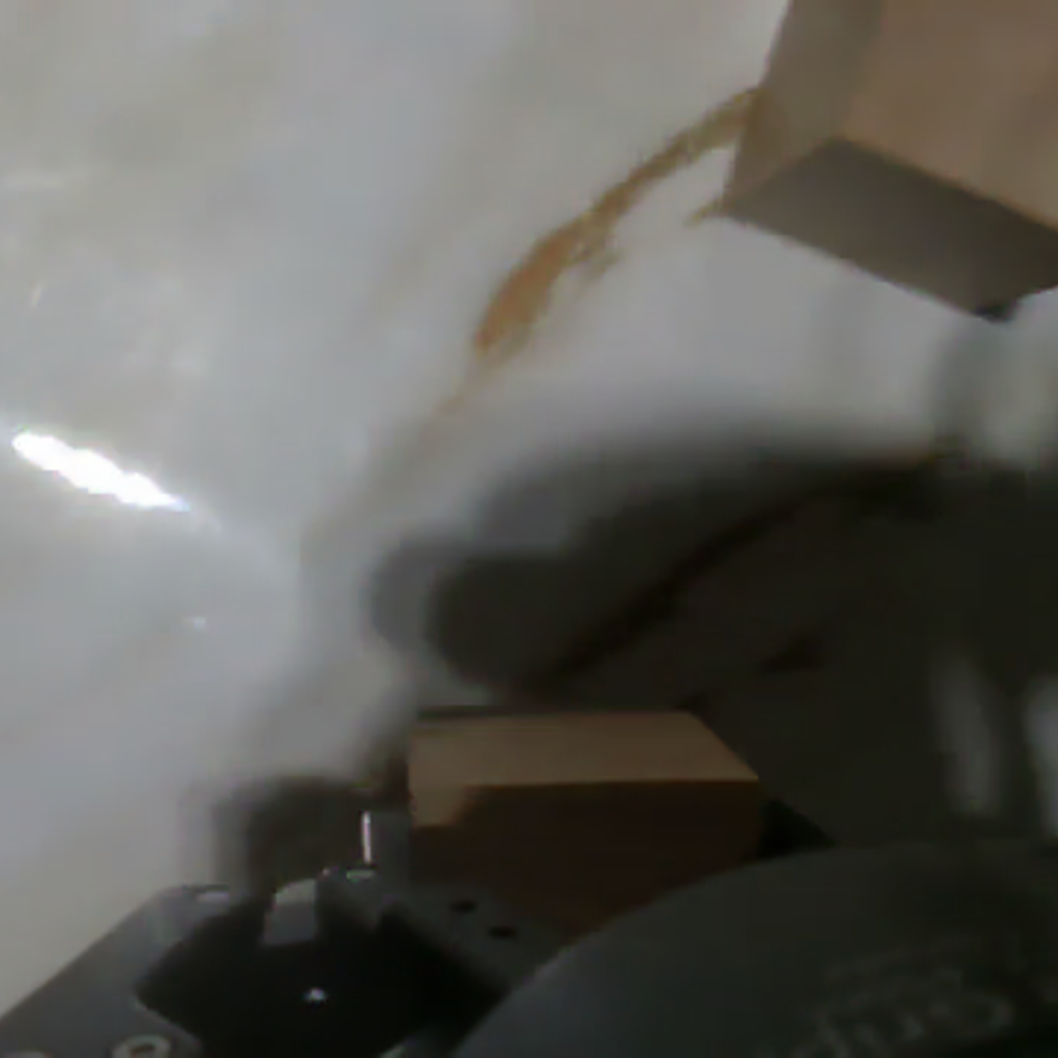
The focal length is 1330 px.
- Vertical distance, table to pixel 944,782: 0 mm
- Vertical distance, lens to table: 269 mm
